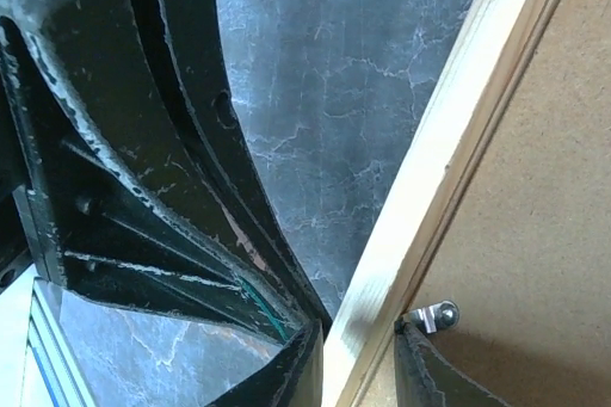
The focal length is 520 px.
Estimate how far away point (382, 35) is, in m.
0.170
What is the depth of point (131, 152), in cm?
10.6
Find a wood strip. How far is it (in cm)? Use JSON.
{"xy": [512, 10], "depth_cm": 11.6}
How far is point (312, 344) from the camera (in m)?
0.122
